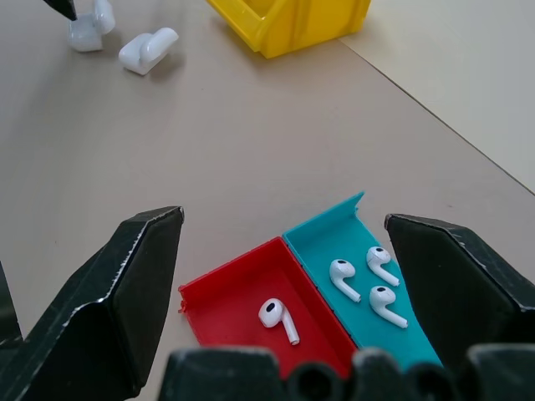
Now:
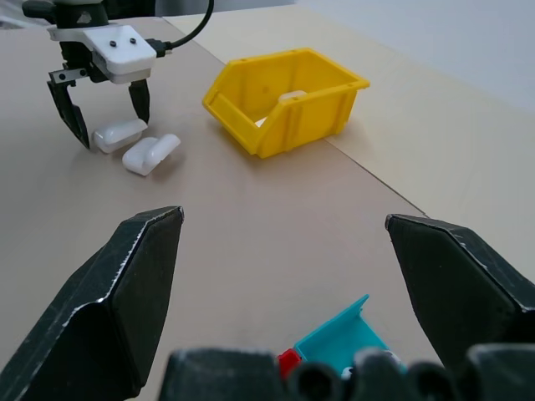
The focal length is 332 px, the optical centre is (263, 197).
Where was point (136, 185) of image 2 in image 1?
[134, 84]
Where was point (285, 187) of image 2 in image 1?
[290, 89]
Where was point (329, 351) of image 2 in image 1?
[320, 245]
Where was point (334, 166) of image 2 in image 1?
[346, 69]
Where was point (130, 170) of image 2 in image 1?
[127, 68]
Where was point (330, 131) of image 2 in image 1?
[345, 30]
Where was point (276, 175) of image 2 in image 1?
[281, 77]
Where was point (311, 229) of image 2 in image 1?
[314, 132]
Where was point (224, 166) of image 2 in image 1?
[226, 66]
